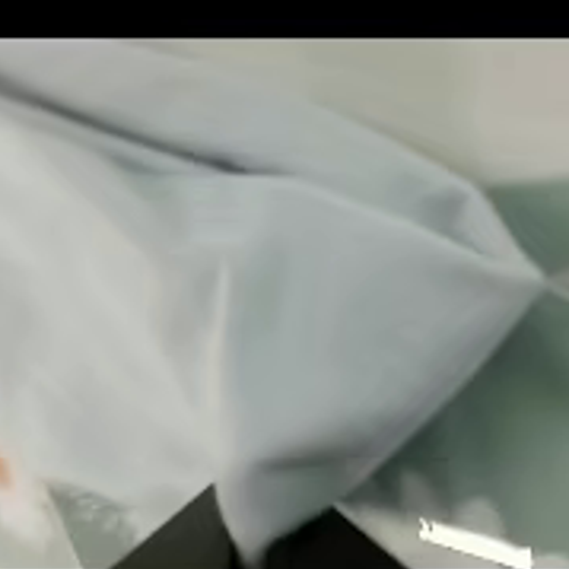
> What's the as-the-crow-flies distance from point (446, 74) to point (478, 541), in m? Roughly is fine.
0.12 metres
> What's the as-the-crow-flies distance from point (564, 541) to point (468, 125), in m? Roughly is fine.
0.10 metres
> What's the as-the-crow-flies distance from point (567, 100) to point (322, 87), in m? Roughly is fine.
0.06 metres
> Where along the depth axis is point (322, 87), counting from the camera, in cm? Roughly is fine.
18 centimetres
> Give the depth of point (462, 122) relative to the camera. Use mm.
160 millimetres
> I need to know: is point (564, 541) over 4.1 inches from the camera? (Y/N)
Y
